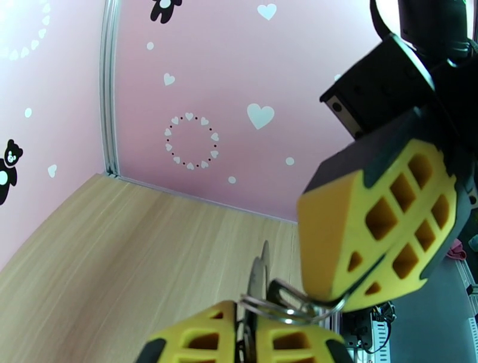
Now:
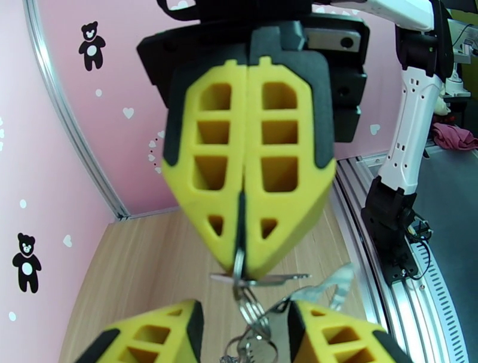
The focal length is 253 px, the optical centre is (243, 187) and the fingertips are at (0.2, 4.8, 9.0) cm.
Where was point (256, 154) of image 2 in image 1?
[407, 237]
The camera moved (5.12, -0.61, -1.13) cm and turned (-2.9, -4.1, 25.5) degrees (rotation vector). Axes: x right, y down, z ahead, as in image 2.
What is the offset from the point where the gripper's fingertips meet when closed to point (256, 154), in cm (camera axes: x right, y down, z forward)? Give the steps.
Same point in image 1: (407, 237)
Lens distortion: too large to triangulate
Estimated depth ≈ 7.2 cm
Right of the camera = (x - centre x) * depth / focal length = (256 - 243) * 7.2 / 253 = 0.4 cm
Down from the camera = (y - centre y) * depth / focal length = (154 - 187) * 7.2 / 253 = -0.9 cm
From the fingertips = (right, down, depth) - fingertips = (0.4, -0.9, 7.2) - (0.2, 4.8, 9.0) = (0.2, -5.7, -1.8) cm
Would closing now pinch that exact spot? no
